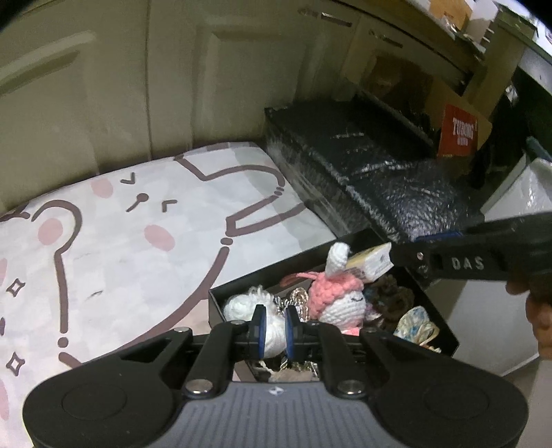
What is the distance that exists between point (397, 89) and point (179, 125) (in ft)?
1.601

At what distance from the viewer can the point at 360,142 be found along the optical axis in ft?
1.163

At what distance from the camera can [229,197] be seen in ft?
1.132

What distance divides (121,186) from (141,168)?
0.042m

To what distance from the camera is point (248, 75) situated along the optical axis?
0.308 m

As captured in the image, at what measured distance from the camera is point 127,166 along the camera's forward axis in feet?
1.019

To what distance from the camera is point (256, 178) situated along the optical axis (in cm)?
37.9

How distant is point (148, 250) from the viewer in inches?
10.67

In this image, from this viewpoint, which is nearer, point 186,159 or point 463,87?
point 186,159

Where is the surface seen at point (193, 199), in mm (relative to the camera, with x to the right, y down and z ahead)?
(-115, -50, 329)

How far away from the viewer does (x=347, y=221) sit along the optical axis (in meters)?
0.310

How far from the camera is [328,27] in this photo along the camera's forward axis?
0.944ft

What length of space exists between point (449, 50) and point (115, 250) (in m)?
0.838

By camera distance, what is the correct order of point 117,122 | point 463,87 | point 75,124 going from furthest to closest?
point 463,87 > point 117,122 > point 75,124

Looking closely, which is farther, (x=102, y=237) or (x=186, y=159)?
(x=186, y=159)

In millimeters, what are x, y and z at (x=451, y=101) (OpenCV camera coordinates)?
(458, -361, 495)

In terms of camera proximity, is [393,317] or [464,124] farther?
[464,124]

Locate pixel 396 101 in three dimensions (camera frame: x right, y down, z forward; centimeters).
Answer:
(28.6, -33.0, 51.6)

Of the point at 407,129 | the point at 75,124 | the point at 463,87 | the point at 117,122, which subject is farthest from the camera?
the point at 463,87

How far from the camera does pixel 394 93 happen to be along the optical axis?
48.9 centimetres

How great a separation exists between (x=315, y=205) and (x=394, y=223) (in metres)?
0.115

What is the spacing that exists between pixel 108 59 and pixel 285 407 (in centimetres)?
32.3

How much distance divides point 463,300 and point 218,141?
489 millimetres
